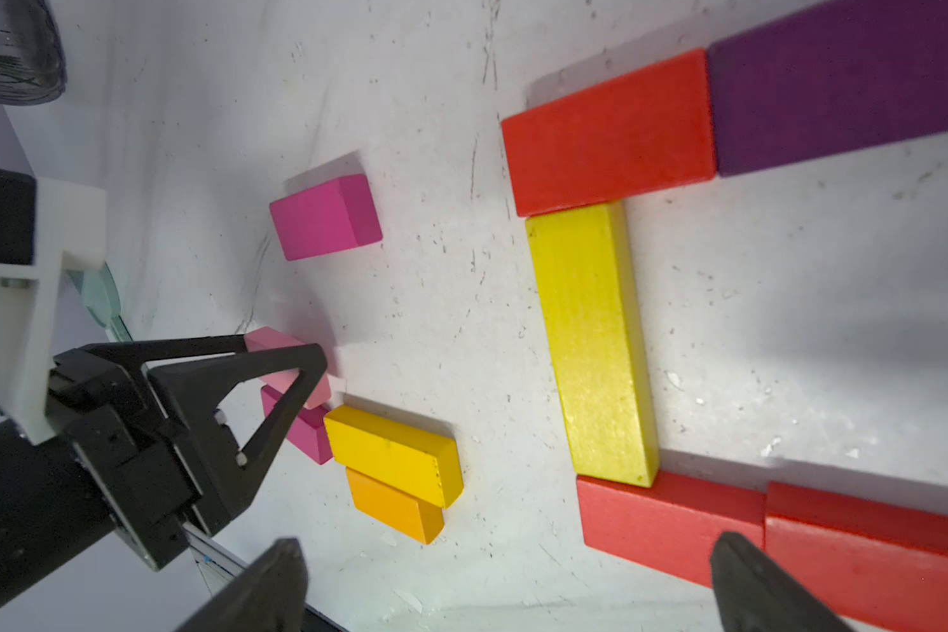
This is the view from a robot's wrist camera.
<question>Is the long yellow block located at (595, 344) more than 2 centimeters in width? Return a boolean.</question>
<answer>True</answer>
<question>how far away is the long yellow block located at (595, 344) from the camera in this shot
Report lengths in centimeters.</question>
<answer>13.9 centimeters</answer>
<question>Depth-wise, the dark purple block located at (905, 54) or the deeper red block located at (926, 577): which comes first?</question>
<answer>The dark purple block</answer>
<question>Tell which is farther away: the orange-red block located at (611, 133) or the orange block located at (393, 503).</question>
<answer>The orange block</answer>
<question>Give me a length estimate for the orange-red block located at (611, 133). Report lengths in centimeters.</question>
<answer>5.8 centimeters</answer>
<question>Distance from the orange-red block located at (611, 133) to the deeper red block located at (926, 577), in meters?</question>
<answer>0.133 meters</answer>
